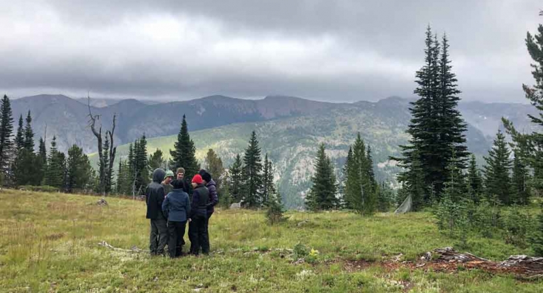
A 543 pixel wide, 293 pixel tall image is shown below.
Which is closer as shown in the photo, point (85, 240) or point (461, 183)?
point (85, 240)

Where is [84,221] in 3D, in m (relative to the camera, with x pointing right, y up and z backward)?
(-11.62, -4.68, -19.75)

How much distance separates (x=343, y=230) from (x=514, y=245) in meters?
7.44

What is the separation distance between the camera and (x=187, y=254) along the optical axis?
465 inches

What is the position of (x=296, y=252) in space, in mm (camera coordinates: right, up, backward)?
(940, -3917, -11758)

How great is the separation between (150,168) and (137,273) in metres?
72.6

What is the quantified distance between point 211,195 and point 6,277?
6.50 metres

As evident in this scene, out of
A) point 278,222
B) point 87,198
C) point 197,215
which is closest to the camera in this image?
point 197,215

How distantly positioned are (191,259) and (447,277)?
26.1 feet

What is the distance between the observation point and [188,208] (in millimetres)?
11766

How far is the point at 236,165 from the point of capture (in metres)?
68.2

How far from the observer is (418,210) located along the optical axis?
93.2ft

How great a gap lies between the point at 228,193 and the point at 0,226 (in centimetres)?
4510

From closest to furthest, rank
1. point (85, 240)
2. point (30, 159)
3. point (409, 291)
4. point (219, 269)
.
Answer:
point (409, 291), point (219, 269), point (85, 240), point (30, 159)

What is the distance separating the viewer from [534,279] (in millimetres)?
8805

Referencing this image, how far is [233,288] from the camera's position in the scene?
27.9 feet

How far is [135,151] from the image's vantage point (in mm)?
78375

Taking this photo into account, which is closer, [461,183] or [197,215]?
[197,215]

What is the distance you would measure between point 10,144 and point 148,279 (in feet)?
292

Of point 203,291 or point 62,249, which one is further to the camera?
point 62,249

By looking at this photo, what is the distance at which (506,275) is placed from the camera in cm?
911

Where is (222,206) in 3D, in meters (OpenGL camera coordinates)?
(-6.32, -7.80, -41.12)

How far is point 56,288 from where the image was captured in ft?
27.7
